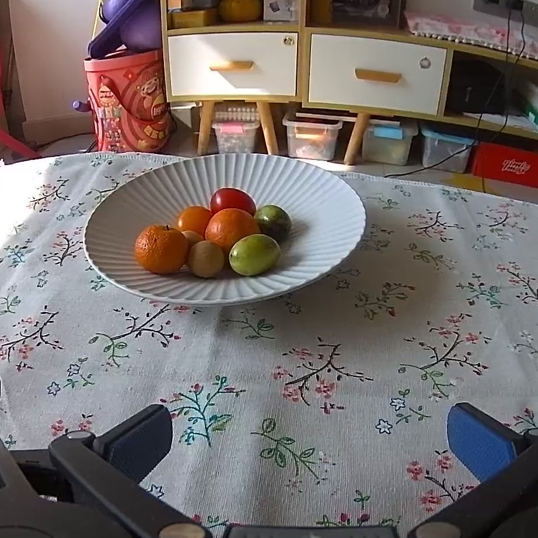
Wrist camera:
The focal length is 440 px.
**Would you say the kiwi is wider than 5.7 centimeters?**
No.

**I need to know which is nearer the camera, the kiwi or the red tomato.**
Between the kiwi and the red tomato, the one that comes first in depth is the kiwi.

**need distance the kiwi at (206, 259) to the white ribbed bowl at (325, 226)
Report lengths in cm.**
distance from the kiwi to the white ribbed bowl is roughly 9.3 centimeters

